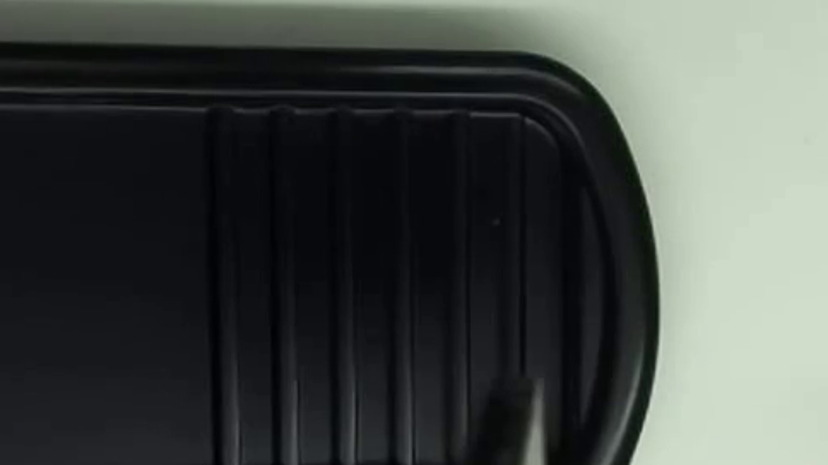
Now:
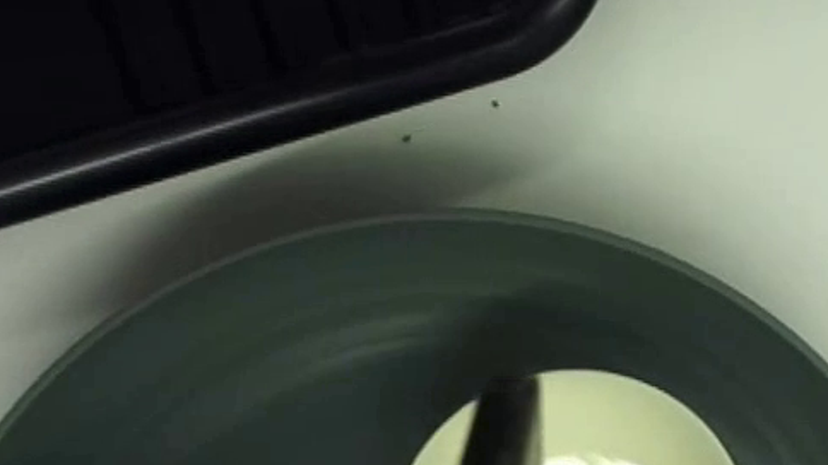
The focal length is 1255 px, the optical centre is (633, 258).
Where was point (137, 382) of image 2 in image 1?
out of view
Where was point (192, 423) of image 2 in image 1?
out of view
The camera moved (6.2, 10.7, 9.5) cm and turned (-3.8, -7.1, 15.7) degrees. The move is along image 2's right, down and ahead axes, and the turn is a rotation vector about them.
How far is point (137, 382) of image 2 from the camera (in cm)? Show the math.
In image 1: out of view, so can't triangulate
Estimated depth ≈ 29.0 cm
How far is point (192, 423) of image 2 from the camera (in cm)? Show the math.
In image 1: out of view, so can't triangulate
Estimated depth ≈ 30.3 cm
